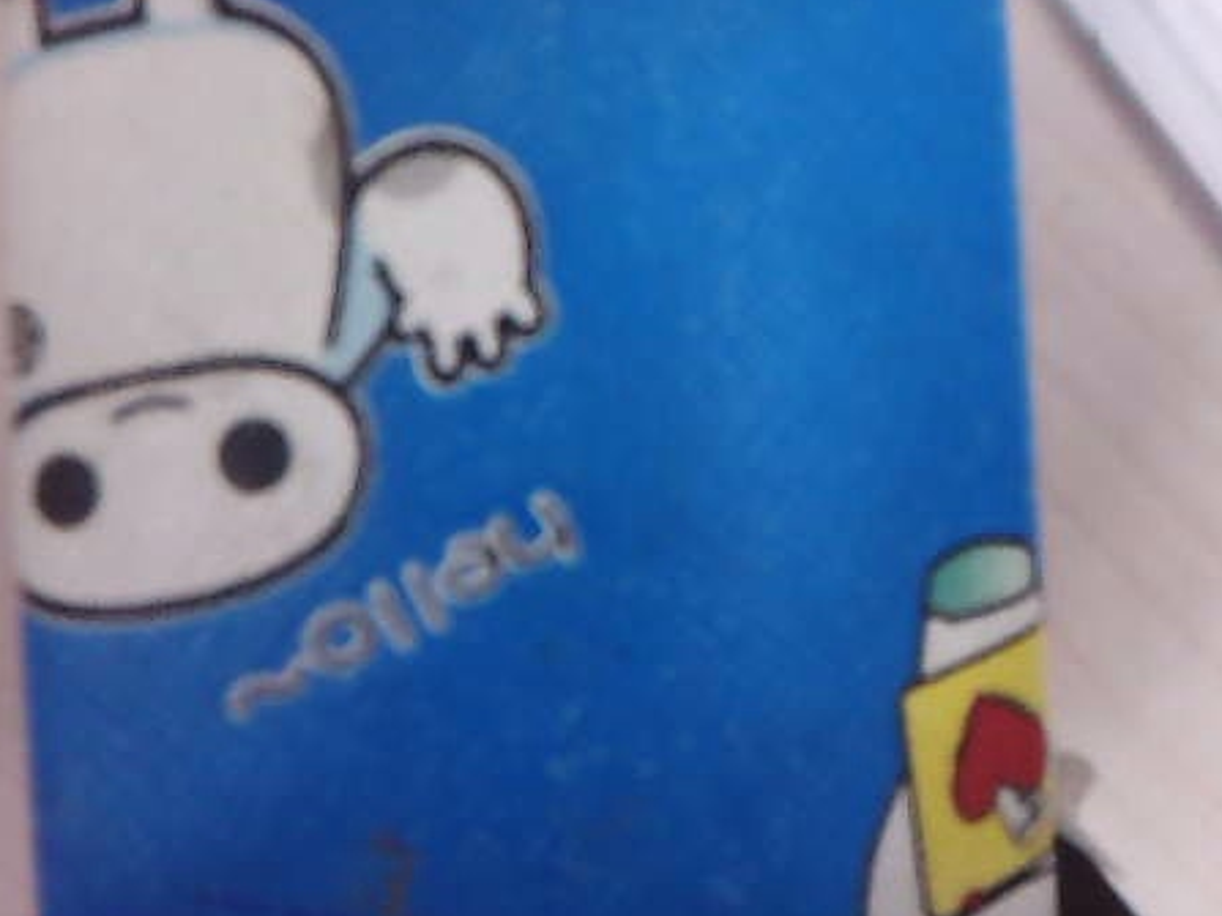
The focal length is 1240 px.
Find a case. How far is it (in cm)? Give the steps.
Pixel: (665, 206)
Edges: (6, 318), (1023, 310)
Apparent span = √((1023 - 6)² + (318 - 310)²) = 1017 px
Actual span ≈ 6.1 cm
Distance from the camera = focal length × actual span / apparent span = 1240 × 6.1 / 1017 = 7.4 cm
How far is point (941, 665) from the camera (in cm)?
7.8
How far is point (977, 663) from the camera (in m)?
0.079
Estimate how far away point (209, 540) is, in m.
0.072
